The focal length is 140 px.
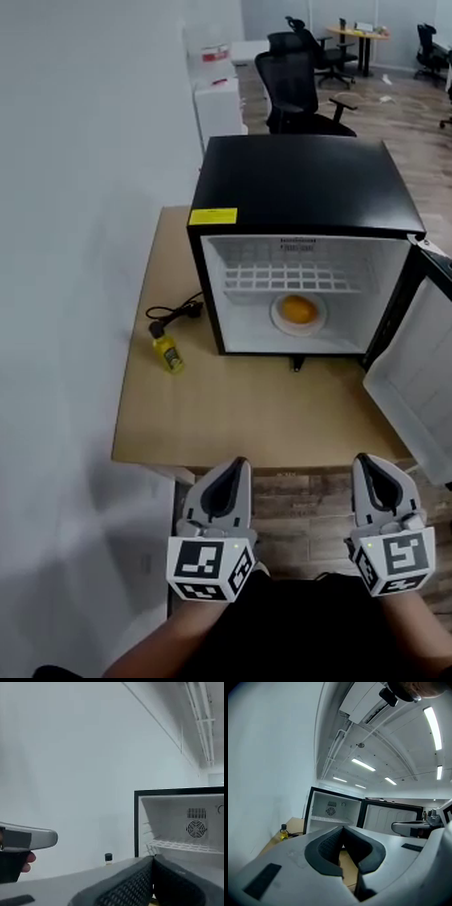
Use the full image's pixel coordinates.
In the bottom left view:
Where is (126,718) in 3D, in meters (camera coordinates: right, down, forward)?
(0.082, -0.562, 0.937)

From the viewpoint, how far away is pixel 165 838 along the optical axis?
0.560 meters

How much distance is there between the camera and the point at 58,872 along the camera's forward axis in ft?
1.860

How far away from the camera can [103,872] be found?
9.0 cm

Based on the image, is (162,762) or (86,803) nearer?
(86,803)

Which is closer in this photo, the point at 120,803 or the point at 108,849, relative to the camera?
the point at 108,849

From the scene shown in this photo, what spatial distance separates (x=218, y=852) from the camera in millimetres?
323

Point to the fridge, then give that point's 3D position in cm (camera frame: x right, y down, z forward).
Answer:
(197,826), at (36.3, 15.0, 50.5)

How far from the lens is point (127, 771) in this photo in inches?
37.22

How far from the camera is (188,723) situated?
8.251 ft

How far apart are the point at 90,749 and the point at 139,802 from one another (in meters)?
0.401

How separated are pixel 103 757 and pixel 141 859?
2.387 feet

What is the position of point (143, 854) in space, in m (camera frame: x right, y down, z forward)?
(0.114, 0.242, 0.510)

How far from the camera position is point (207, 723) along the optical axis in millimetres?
1939

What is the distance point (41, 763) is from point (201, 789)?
589 mm

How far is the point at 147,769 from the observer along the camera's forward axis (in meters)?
1.156

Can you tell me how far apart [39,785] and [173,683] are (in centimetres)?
262.5

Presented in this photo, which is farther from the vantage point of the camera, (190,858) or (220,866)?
(190,858)
